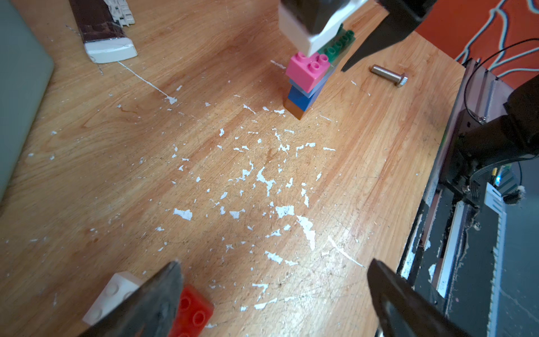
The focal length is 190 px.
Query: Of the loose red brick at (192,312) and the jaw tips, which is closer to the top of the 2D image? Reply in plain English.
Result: The jaw tips are closer to the top edge than the loose red brick at (192,312).
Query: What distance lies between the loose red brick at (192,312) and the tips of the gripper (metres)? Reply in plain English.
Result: The straight-line distance between the gripper tips and the loose red brick at (192,312) is 0.110 m.
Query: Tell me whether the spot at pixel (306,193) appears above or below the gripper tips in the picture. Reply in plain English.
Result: In the picture, the spot at pixel (306,193) is above the gripper tips.
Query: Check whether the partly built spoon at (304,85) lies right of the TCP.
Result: Yes.
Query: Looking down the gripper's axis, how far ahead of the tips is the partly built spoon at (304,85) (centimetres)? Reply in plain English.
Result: In the gripper's forward direction, the gap from the tips to the partly built spoon at (304,85) measures 14.6 cm.
